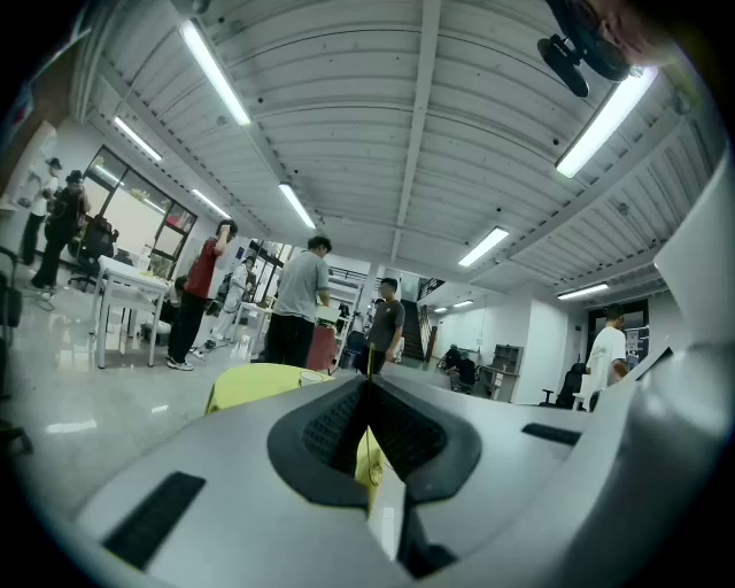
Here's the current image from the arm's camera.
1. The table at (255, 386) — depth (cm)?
about 50.2cm
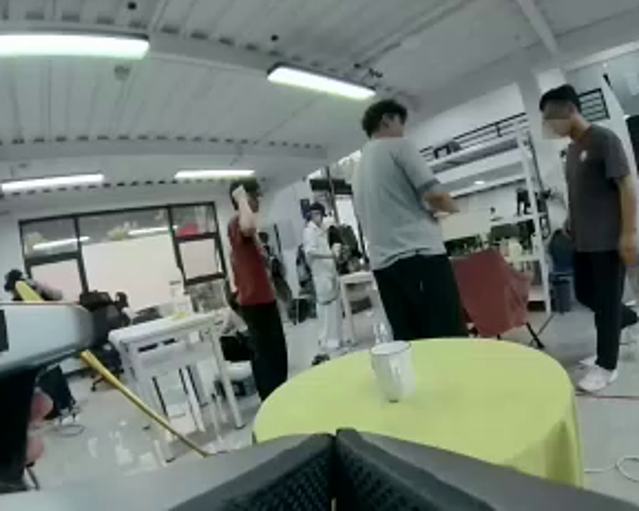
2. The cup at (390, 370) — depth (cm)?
about 59.4cm
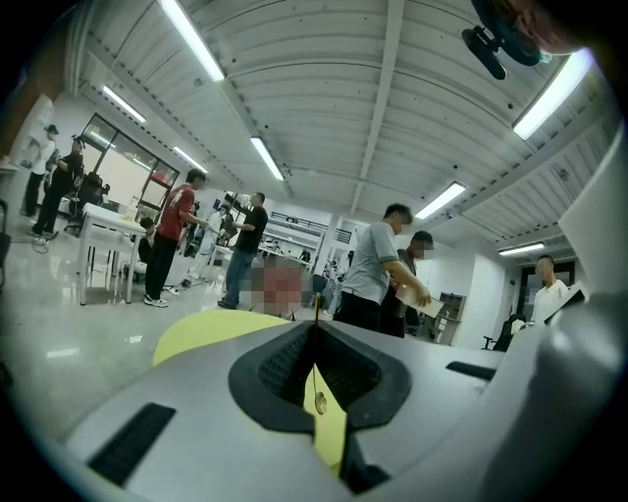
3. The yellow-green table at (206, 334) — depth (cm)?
about 34.6cm
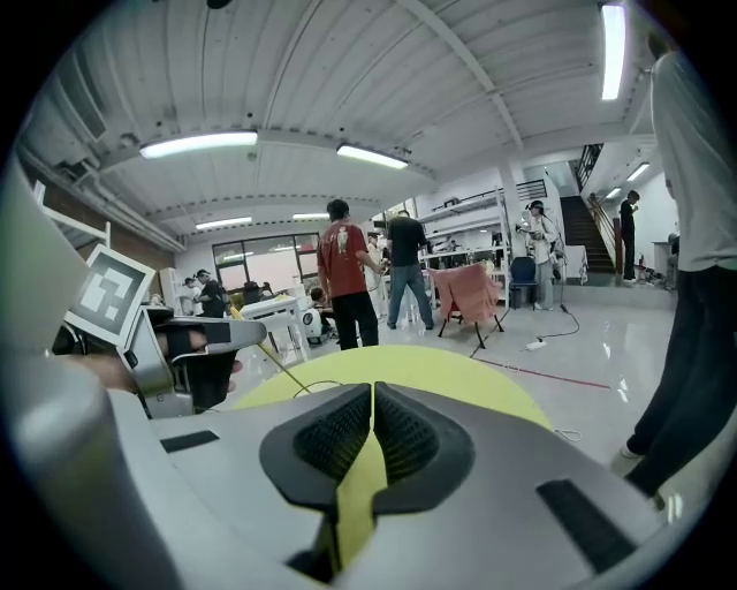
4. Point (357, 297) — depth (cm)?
about 154.7cm
